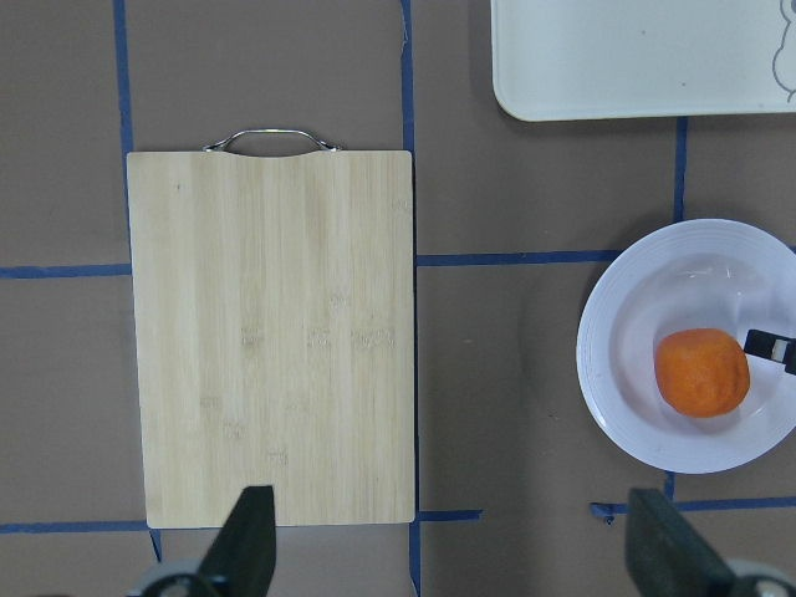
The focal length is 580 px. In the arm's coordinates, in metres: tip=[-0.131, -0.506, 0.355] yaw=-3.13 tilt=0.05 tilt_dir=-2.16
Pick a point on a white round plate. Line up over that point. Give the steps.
White round plate: at (723, 274)
Going straight down, the gripper lands at: (406, 338)
Error right in the picture: about 0.282 m
Error up in the picture: about 0.051 m
Picture right, in the arm's axes = (cos(yaw), sin(yaw)) = (cos(-3.13), sin(-3.13)) = (-1.000, -0.012)
Picture up, in the arm's axes = (-sin(yaw), cos(yaw)) = (0.012, -1.000)
Move = error right * picture right + error up * picture up = 0.282 * (-1.000, -0.012) + 0.051 * (0.012, -1.000) = (-0.281, -0.054) m
Target = tip + move = (-0.131, -0.506) + (-0.281, -0.054) = (-0.412, -0.560) m
Length of the move = sqrt((-0.281)^2 + (-0.054)^2) = 0.286 m
Lined up already (within 0.02 m)? 0.286 >= 0.02, so no
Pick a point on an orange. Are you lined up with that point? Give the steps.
Orange: at (700, 363)
Going straight down, the gripper lands at: (406, 338)
Error right in the picture: about 0.241 m
Error up in the picture: about -0.021 m
Picture right, in the arm's axes = (cos(yaw), sin(yaw)) = (cos(-3.13), sin(-3.13)) = (-1.000, -0.012)
Picture up, in the arm's axes = (-sin(yaw), cos(yaw)) = (0.012, -1.000)
Move = error right * picture right + error up * picture up = 0.241 * (-1.000, -0.012) + (-0.021) * (0.012, -1.000) = (-0.241, 0.018) m
Target = tip + move = (-0.131, -0.506) + (-0.241, 0.018) = (-0.372, -0.488) m
Length of the move = sqrt((-0.241)^2 + 0.018^2) = 0.242 m
Lined up (within 0.02 m)? 0.242 >= 0.02, so no
